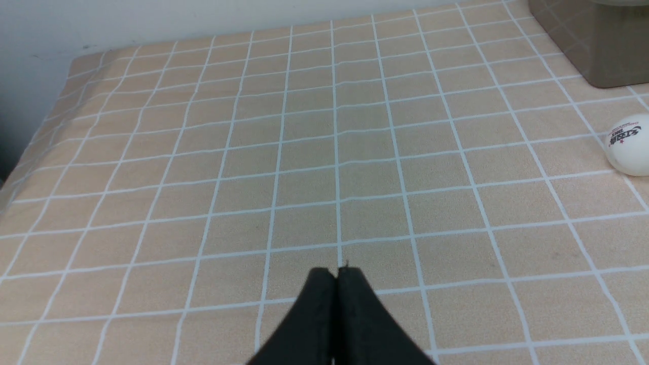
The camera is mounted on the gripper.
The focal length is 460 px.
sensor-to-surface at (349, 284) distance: 10.4 centimeters
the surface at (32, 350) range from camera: 26.6 centimeters
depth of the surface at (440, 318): 24.8 centimeters
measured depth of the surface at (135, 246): 31.5 centimeters
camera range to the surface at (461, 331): 24.1 centimeters
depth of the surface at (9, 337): 27.5 centimeters
